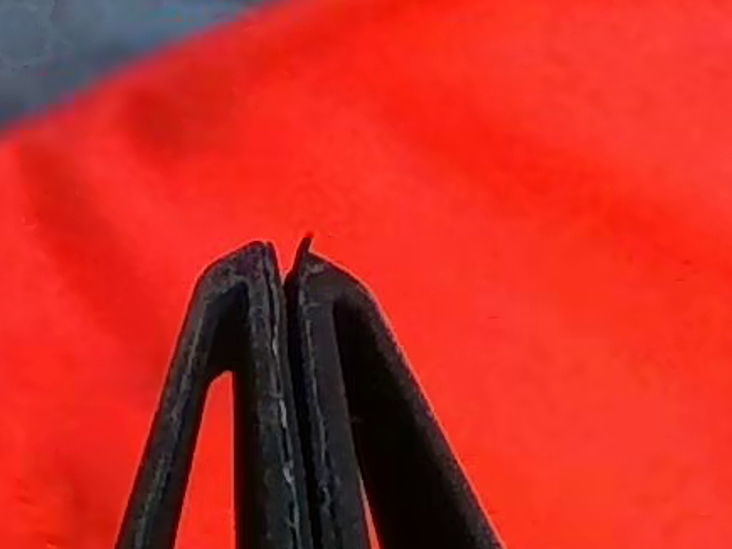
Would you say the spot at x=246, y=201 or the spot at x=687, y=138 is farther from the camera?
the spot at x=687, y=138
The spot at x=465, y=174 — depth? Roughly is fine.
16 cm
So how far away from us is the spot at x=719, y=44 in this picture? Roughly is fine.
17 cm
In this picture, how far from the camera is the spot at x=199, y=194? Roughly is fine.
14 cm
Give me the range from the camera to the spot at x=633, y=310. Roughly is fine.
17 cm
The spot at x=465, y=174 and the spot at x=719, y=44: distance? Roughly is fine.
4 cm
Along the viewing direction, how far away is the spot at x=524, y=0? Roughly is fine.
16 cm
